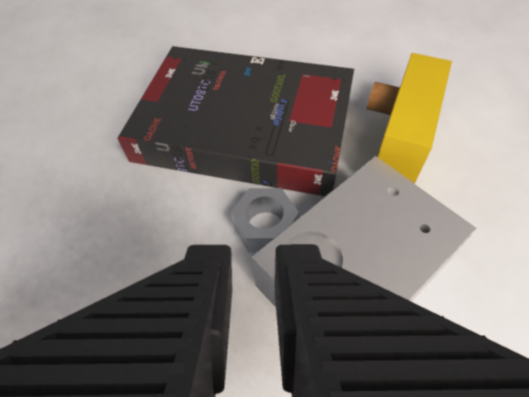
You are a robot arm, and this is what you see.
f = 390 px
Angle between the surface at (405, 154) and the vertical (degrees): 0°
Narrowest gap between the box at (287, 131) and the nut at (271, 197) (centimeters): 1.1 cm
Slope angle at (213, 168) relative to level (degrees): 90°
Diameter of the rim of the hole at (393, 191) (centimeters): 0.6 cm
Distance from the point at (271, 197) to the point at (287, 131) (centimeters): 4.4 cm
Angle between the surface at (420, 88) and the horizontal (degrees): 0°
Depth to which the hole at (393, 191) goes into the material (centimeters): 0.3 cm
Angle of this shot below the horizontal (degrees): 56°
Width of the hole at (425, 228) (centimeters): 0.5 cm
